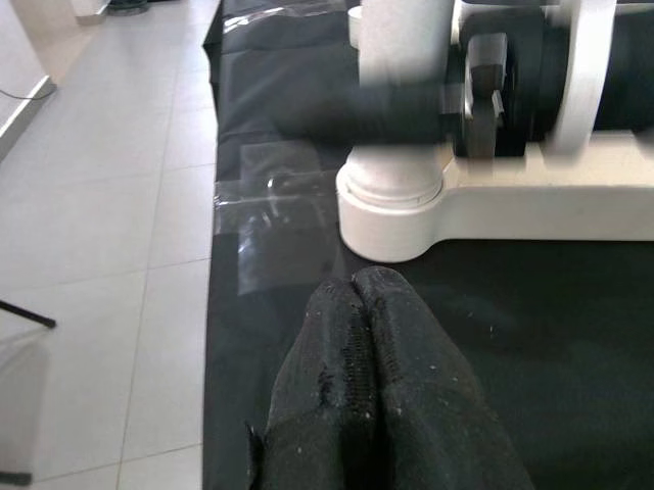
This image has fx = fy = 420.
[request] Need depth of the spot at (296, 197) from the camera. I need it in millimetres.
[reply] 328 mm
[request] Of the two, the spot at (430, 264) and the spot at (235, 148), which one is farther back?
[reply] the spot at (235, 148)
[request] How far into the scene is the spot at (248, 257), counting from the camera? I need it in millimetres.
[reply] 289 mm
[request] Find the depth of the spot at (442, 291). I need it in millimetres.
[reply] 253 mm
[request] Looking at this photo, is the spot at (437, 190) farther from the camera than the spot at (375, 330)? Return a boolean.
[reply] true
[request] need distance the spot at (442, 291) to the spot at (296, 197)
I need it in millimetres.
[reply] 137 mm
